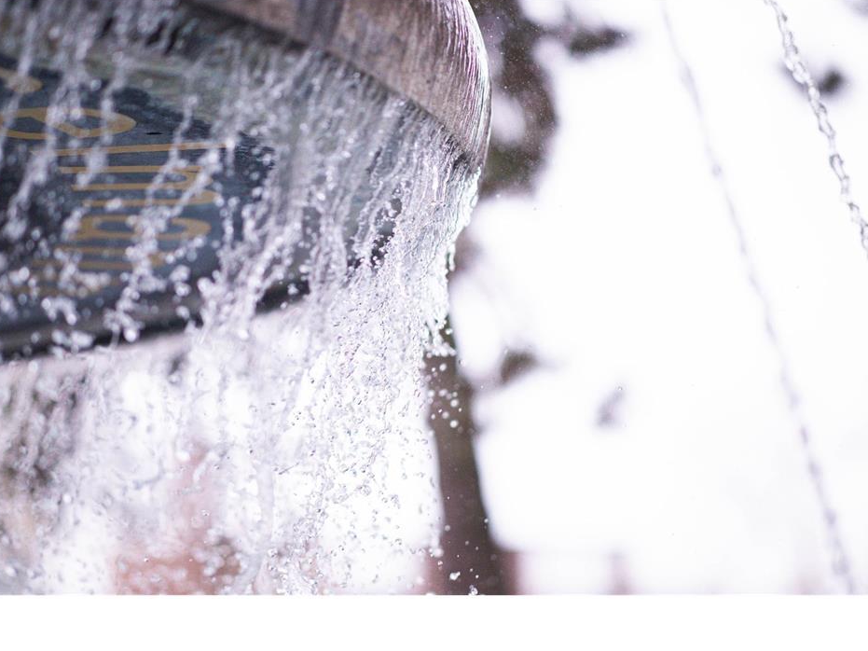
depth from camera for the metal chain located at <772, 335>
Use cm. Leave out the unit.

199

